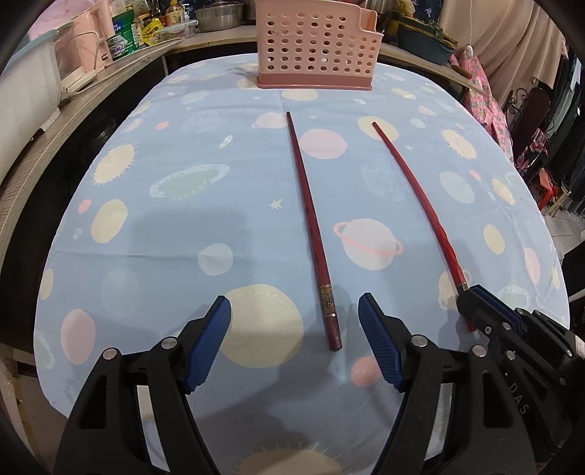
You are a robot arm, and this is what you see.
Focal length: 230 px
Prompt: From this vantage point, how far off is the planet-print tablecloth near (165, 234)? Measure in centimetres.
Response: Approximately 14.9 cm.

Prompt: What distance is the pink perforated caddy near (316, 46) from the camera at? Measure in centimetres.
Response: Approximately 22.4 cm.

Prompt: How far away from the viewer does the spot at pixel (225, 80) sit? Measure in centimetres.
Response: Approximately 29.4 cm.

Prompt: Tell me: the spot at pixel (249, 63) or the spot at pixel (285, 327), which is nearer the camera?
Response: The spot at pixel (285, 327).

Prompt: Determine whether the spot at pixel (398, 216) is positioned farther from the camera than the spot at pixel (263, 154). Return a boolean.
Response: False

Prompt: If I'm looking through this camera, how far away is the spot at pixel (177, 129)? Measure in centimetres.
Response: Approximately 21.8 cm.

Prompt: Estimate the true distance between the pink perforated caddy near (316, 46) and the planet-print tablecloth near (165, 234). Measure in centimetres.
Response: Approximately 29.8 cm.

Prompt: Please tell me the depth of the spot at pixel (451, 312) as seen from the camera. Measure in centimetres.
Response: Approximately 12.7 cm.

